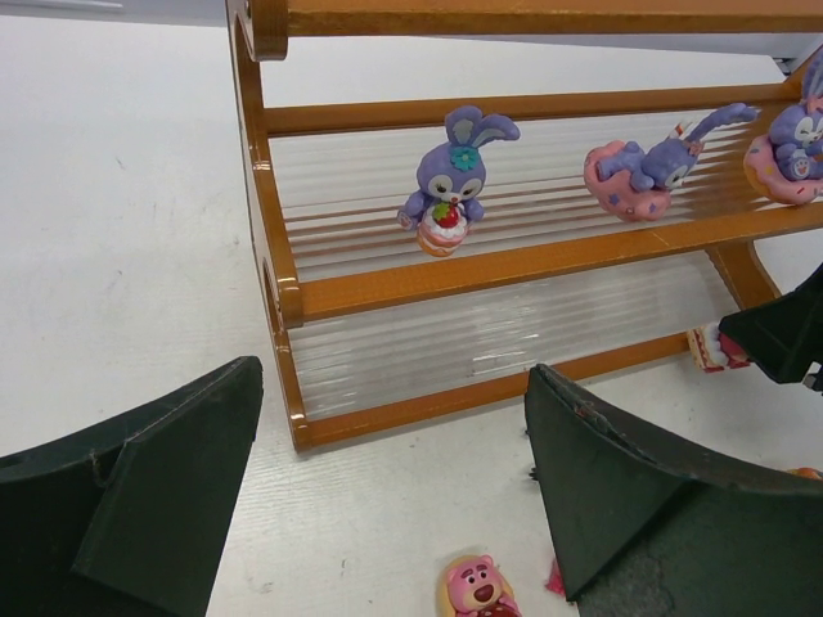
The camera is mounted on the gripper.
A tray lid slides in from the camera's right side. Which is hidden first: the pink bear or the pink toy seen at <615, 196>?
the pink toy

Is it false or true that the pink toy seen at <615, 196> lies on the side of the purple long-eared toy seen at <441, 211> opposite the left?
true

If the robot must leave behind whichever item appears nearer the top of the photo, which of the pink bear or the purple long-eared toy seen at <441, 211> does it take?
the pink bear

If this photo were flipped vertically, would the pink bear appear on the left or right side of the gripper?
right

